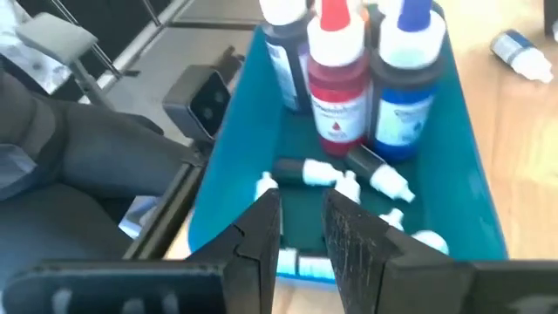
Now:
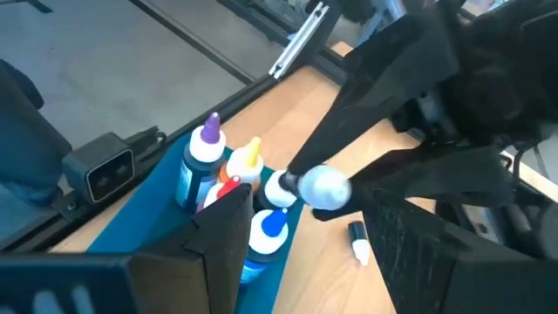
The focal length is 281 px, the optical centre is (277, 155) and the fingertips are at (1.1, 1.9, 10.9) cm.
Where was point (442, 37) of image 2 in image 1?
out of view
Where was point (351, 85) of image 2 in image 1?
out of view
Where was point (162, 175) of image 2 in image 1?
[255, 78]
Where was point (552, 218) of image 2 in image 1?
out of view
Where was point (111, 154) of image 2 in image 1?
[199, 83]
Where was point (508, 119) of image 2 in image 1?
out of view
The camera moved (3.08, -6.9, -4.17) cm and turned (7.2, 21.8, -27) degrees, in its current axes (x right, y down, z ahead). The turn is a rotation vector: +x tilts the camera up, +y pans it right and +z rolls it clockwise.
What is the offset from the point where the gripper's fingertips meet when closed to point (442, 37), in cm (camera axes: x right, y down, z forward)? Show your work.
Match in image 1: out of view, so can't triangulate
Depth ≈ 11.3 cm
Right of the camera = (x - centre x) * depth / focal length = (442 - 277) * 11.3 / 281 = 6.6 cm
Down from the camera = (y - centre y) * depth / focal length = (37 - 155) * 11.3 / 281 = -4.7 cm
Offset = (right, down, depth) - fingertips = (6.6, -4.7, 11.3) - (1.1, 1.9, 10.9) = (5.5, -6.6, 0.4) cm
Would the fingertips close on that exact spot? no
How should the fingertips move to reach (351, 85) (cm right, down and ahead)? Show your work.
Match in image 1: out of view, so can't triangulate
Depth ≈ 13.2 cm
Right of the camera = (x - centre x) * depth / focal length = (351 - 277) * 13.2 / 281 = 3.5 cm
Down from the camera = (y - centre y) * depth / focal length = (85 - 155) * 13.2 / 281 = -3.3 cm
Offset = (right, down, depth) - fingertips = (3.5, -3.3, 13.2) - (1.1, 1.9, 10.9) = (2.4, -5.2, 2.3) cm
Would the fingertips close on that exact spot? no
